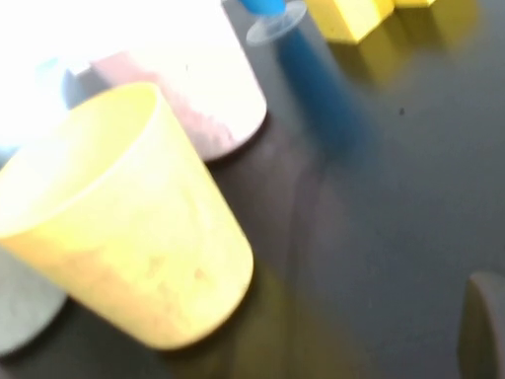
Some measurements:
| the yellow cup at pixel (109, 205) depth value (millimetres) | 189 |
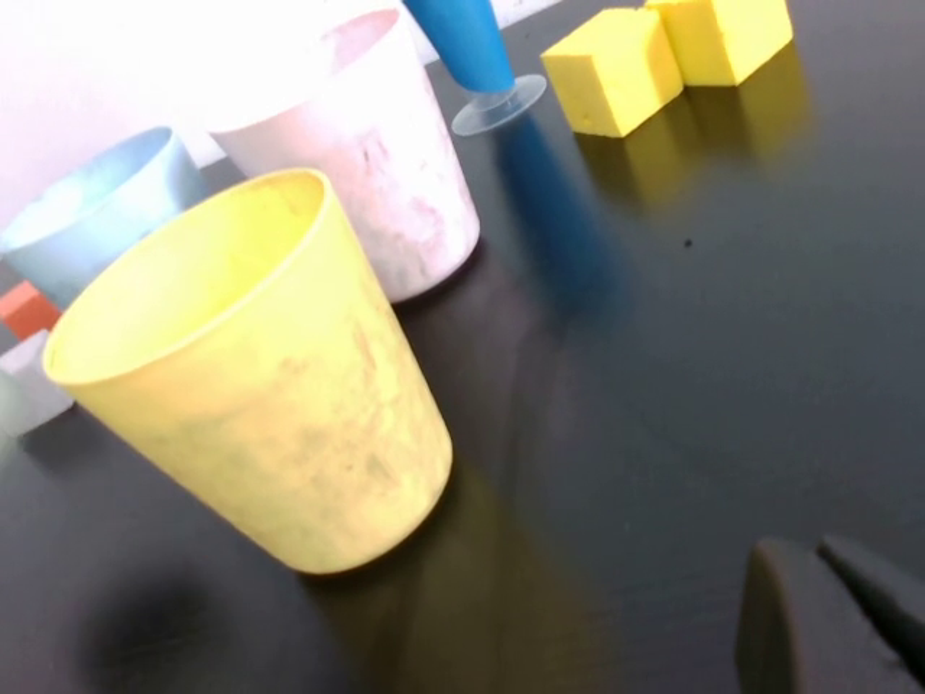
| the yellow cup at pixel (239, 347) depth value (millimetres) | 182 |
